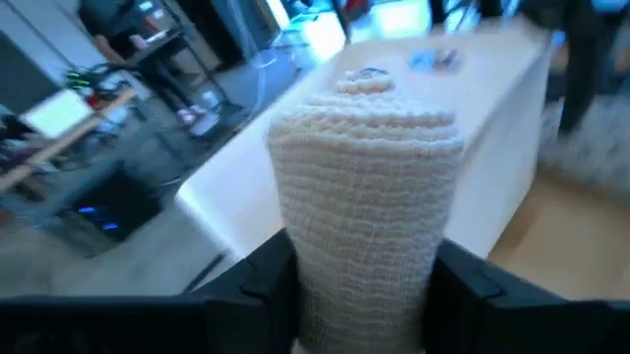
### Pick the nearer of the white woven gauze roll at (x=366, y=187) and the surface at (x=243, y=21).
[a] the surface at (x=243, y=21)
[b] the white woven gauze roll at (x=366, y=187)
b

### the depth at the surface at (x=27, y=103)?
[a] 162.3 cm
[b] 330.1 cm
b

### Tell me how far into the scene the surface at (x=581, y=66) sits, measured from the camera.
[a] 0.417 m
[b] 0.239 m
b

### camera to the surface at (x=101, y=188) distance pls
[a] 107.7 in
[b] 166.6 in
a

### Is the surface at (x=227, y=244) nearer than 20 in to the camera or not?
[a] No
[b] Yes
b

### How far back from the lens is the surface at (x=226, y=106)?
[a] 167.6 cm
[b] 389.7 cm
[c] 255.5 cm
b

